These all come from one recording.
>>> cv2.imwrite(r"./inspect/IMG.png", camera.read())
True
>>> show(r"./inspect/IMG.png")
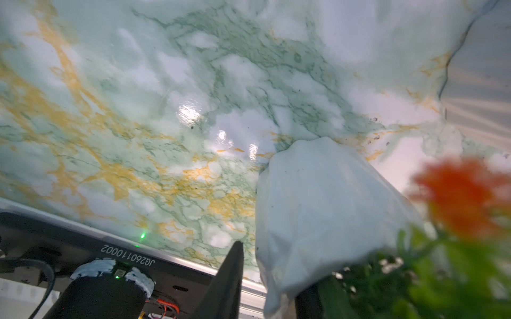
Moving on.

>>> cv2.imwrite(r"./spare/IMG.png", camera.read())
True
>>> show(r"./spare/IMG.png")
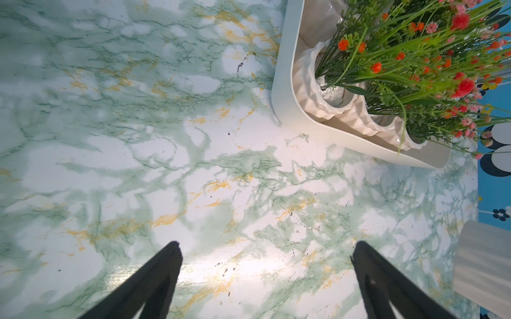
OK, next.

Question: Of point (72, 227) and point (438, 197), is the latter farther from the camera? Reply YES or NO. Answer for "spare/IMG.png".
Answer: YES.

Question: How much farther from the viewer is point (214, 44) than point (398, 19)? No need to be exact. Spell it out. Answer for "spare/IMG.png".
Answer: Eight centimetres.

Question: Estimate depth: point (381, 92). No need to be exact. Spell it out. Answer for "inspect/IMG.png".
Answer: Twelve centimetres.

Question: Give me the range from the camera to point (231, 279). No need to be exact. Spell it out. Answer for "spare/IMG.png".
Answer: Twenty-four centimetres.

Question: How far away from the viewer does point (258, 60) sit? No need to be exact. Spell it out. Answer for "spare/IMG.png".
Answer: Twenty-seven centimetres.

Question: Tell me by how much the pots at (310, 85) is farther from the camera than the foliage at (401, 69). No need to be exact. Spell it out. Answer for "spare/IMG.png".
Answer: Five centimetres.

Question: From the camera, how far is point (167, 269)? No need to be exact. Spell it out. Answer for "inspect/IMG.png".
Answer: Seventeen centimetres.

